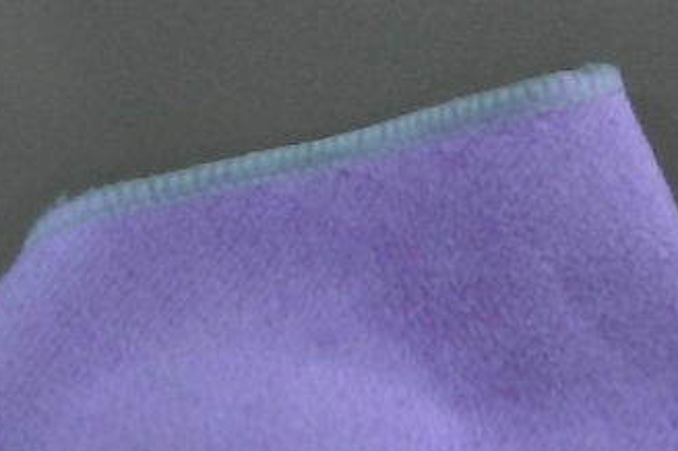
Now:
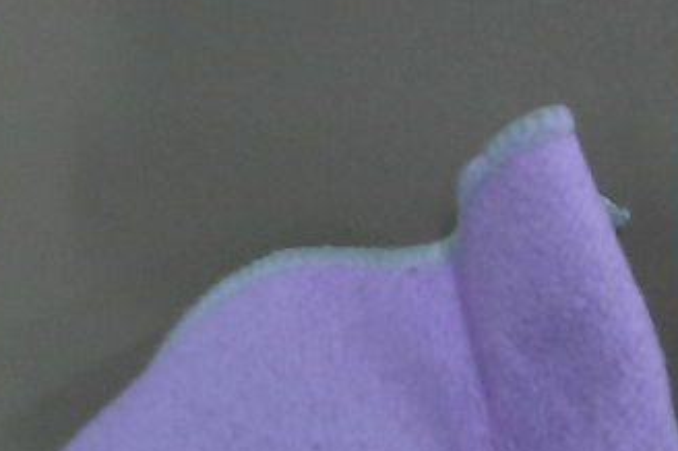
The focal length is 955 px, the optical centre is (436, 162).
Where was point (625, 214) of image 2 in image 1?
[639, 80]
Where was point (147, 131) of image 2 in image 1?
out of view
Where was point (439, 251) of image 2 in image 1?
[422, 116]
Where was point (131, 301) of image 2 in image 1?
[62, 174]
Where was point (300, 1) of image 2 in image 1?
out of view
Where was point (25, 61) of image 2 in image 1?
out of view
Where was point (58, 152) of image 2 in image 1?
out of view
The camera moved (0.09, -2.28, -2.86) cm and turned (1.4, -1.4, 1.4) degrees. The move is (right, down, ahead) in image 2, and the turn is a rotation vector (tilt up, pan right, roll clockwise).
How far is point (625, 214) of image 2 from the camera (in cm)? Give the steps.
Same point in image 1: (639, 80)
Lens distortion: small
Without the rotation = (639, 80) rotated by (-1.4, 1.4, -1.4) degrees = (661, 98)
Disparity in y = 98 - 214 = -116 px
Pixels from centre = 98 - 162 = -64 px
Depth = (focal length × move down - pixels from centre × move ahead) / disparity = (955 × (-2.28) - (-64) × (-2.86)) / (-116) = (-2177.4 - 183.04) / (-116) = -2360.44 / (-116) = 20.3 cm
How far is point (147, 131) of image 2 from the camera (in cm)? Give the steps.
Same point in image 1: out of view, so can't triangulate
Estimated depth ≈ 21.2 cm
